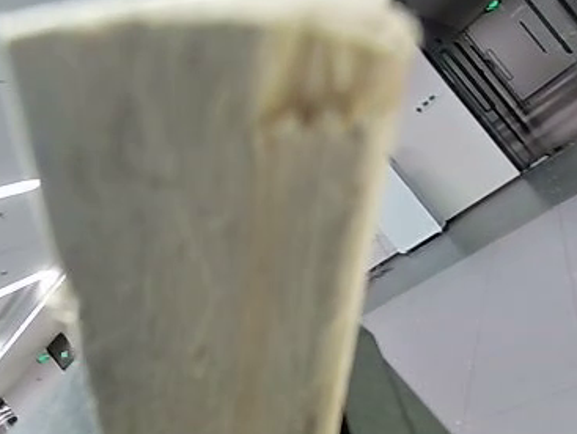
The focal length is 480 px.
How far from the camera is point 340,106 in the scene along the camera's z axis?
4.4 centimetres

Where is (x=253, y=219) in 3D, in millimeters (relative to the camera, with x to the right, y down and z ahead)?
(-3, 0, 47)

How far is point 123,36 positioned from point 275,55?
0.013m

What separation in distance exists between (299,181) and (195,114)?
0.037 ft

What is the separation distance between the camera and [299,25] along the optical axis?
42 millimetres

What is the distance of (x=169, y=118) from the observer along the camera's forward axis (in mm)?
43

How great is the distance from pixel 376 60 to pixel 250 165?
1.4 centimetres

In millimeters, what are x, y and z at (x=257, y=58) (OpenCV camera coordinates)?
(-3, -13, 42)

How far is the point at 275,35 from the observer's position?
0.137 feet

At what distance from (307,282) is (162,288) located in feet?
0.049

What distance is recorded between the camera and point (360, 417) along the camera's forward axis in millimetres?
63

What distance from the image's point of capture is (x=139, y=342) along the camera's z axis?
1.92 inches

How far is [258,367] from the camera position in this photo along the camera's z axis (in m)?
0.051

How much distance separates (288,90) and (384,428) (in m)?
0.045

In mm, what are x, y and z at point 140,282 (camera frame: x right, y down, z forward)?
(-15, 7, 47)

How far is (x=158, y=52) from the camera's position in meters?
0.042

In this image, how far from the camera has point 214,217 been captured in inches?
1.81
